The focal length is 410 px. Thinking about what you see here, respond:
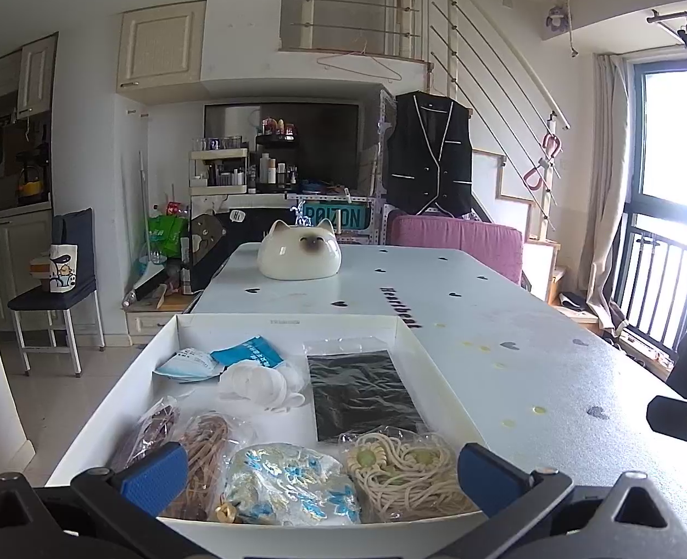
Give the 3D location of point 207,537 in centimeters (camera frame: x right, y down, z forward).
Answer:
(-6.5, 12.1, 15.9)

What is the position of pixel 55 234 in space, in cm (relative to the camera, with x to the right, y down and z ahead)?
(-134.8, -27.3, 159.4)

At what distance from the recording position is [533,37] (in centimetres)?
240.9

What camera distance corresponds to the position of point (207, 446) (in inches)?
10.74

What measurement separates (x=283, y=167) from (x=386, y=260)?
1.28 metres

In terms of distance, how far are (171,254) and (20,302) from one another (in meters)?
0.95

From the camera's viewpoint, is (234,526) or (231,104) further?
(231,104)

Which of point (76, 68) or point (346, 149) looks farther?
point (346, 149)

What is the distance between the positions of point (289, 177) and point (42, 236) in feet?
4.89

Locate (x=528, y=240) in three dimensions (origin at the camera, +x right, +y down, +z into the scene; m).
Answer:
(1.096, -0.263, 2.268)

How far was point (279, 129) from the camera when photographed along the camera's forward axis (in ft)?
6.92

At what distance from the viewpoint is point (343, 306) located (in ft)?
2.23

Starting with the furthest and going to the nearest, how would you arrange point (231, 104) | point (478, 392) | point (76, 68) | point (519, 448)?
point (231, 104), point (76, 68), point (478, 392), point (519, 448)

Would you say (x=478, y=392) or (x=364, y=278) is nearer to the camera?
(x=478, y=392)

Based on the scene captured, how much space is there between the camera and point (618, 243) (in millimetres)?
2565

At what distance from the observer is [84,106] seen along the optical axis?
5.860 ft

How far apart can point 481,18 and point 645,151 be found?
59.78 inches

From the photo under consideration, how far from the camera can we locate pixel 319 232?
84.5cm

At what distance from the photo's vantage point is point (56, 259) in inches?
62.74

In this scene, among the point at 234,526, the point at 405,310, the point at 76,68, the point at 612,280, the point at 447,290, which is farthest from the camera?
the point at 612,280

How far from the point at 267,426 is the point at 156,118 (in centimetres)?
256.6

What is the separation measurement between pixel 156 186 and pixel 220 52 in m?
1.02

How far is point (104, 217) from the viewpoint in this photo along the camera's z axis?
6.435ft
